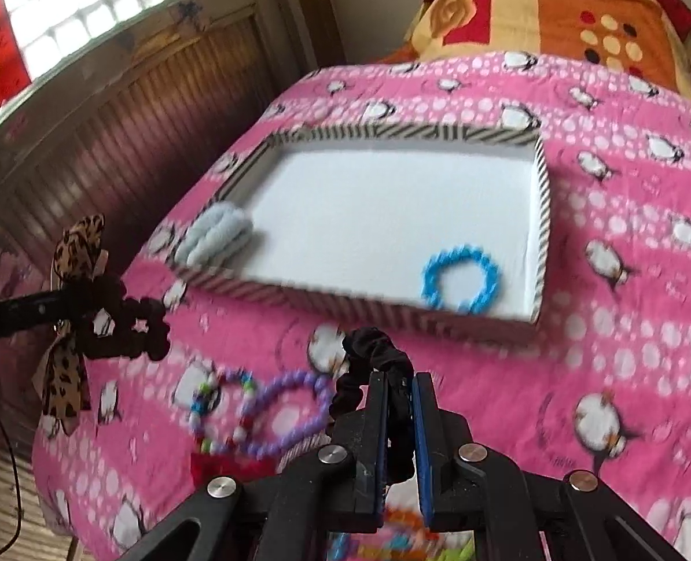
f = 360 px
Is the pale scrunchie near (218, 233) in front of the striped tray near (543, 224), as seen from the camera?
no
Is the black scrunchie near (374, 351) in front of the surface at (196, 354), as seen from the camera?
yes
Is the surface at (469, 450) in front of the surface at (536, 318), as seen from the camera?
yes
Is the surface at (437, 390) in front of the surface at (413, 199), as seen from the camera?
yes
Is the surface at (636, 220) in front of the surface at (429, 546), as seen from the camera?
no
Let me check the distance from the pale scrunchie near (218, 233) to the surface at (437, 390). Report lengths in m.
0.237
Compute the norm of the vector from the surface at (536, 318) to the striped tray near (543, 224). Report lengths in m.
0.092
